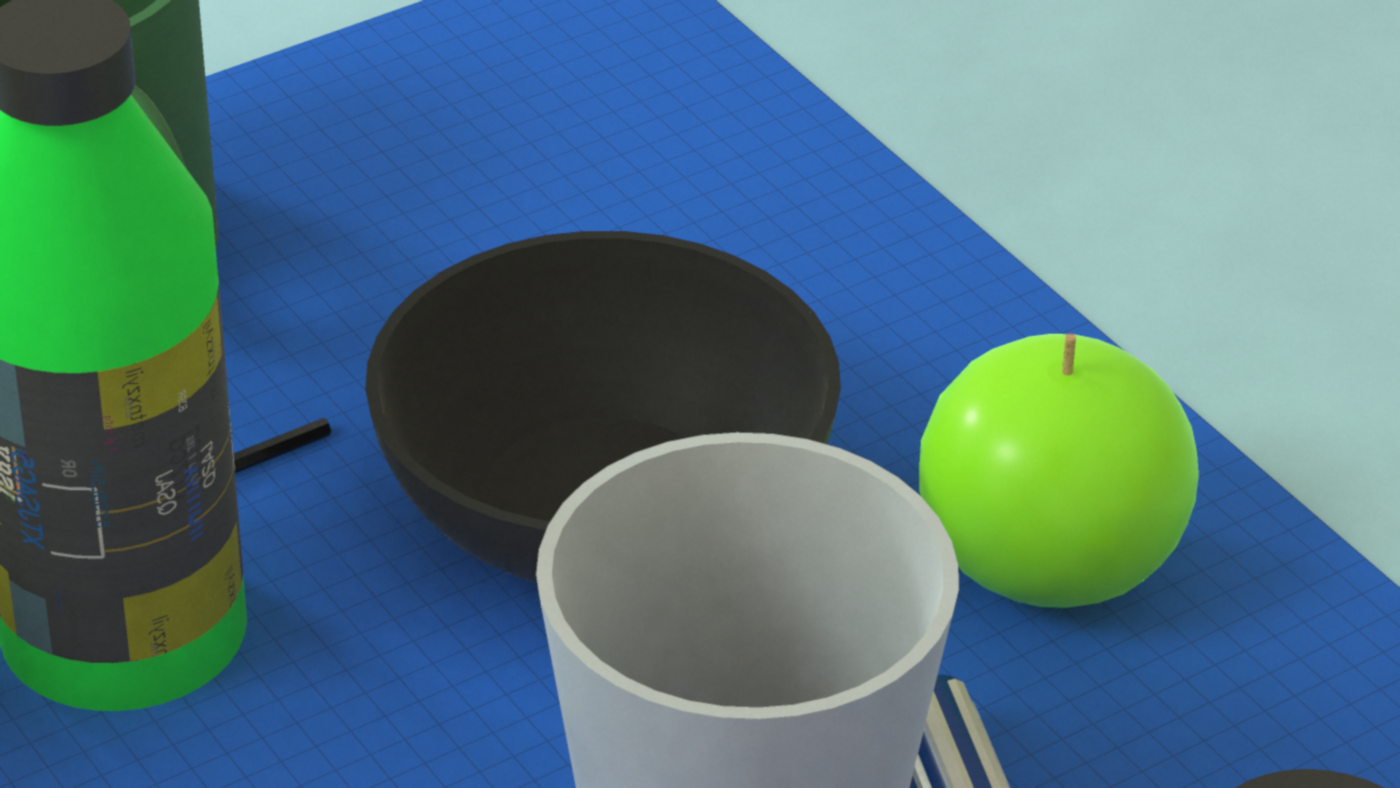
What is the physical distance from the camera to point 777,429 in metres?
0.927

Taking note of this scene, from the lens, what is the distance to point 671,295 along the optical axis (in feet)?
3.103

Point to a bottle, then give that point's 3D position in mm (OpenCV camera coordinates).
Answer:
[107, 381], at (-124, -3, 814)

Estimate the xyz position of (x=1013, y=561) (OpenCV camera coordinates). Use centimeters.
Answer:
(7.1, 3.8, 87.5)

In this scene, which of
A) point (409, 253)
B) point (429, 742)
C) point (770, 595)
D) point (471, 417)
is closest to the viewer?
point (770, 595)

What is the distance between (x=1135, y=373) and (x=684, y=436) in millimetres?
120

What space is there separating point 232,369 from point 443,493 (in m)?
0.118

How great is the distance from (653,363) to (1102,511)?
0.134 meters

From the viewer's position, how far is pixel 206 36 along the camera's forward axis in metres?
1.081

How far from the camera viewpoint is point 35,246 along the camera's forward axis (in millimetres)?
798

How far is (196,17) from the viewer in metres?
0.959

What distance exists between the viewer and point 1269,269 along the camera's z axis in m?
1.007

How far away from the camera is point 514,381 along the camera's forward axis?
94.5 cm

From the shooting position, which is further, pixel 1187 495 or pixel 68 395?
pixel 1187 495

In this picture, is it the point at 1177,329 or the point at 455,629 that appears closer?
the point at 455,629

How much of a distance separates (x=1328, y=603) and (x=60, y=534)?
0.962 feet

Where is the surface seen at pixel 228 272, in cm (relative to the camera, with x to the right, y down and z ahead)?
(-12.1, -3.1, 99.8)

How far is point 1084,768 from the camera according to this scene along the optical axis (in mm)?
865
